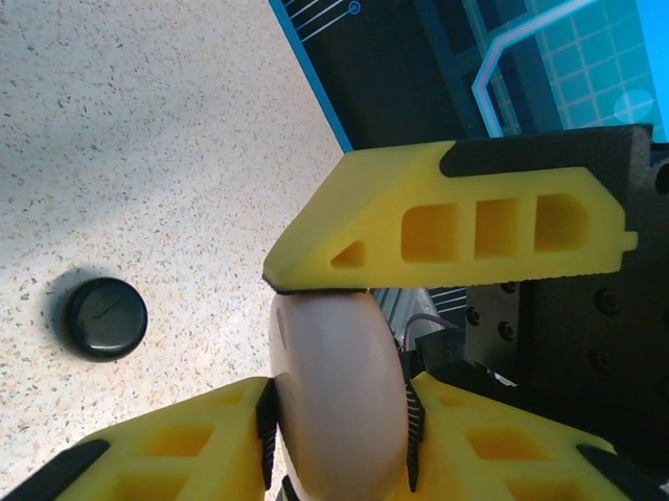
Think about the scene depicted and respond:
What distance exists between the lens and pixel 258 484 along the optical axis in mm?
77

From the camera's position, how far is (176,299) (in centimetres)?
29.3

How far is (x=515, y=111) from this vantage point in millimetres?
584

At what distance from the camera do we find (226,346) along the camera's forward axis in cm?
31.9

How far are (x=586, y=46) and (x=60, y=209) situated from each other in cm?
61.8

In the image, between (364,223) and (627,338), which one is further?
(627,338)

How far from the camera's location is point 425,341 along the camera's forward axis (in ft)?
1.413

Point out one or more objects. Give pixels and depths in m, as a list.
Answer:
- pale pink charging case (337, 387): 0.065 m

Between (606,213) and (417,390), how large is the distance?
47 mm

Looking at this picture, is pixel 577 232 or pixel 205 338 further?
pixel 205 338

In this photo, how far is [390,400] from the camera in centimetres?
6.7

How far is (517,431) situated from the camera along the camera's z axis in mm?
66

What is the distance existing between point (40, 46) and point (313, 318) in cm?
30.2

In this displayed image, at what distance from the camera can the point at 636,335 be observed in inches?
3.64

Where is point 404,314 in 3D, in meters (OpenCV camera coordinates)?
(0.110, 0.102, 0.643)

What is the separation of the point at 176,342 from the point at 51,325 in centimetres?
8.0

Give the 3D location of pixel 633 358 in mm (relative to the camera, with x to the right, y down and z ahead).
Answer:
(70, 25, 94)

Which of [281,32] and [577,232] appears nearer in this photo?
[577,232]
